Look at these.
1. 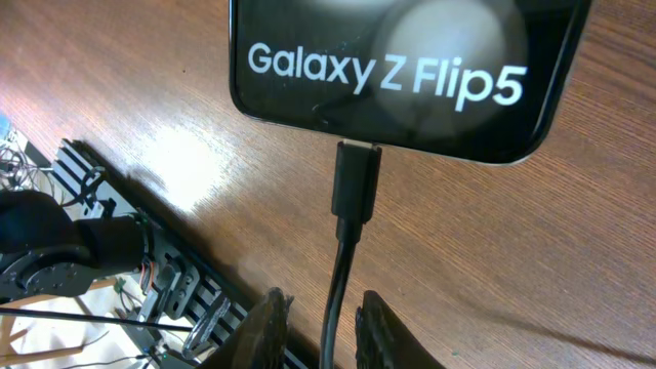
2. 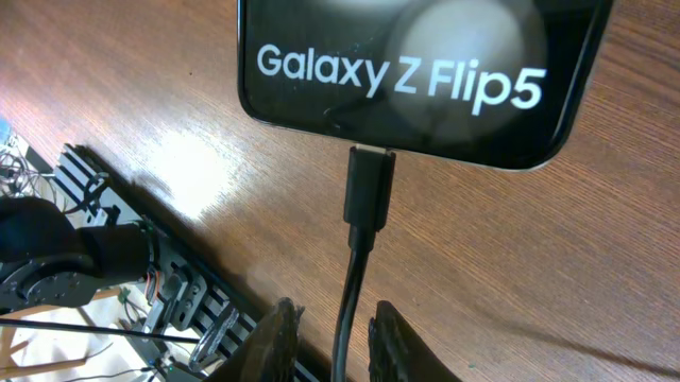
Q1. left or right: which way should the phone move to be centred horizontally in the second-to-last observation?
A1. Left.

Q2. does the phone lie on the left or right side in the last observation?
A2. Right.

